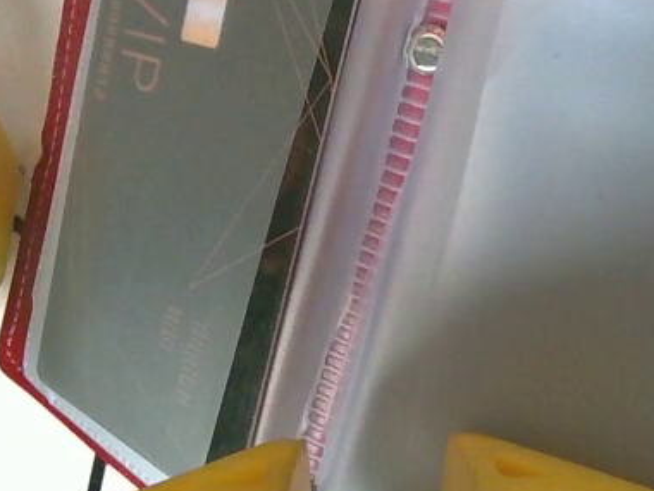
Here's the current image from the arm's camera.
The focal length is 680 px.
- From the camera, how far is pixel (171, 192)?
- Around 11.8 centimeters.
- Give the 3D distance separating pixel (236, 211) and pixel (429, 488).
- Around 5.1 centimeters.
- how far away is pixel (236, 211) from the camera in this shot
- Around 10.9 centimeters.
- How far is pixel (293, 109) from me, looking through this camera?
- Around 10.1 centimeters.
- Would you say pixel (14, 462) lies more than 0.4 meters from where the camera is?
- No.
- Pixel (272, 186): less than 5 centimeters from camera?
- No.
